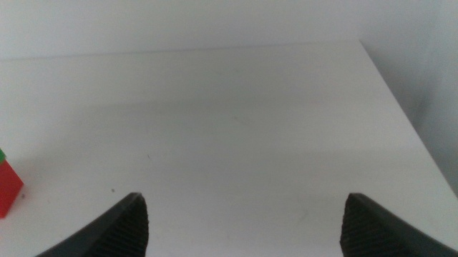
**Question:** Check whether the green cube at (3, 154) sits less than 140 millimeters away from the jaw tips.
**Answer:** nope

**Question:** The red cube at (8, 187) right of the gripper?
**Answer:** nope

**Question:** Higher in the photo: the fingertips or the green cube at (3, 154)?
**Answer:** the green cube at (3, 154)

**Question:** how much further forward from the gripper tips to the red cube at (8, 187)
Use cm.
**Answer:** roughly 21.8 centimeters

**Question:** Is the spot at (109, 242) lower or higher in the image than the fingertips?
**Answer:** lower

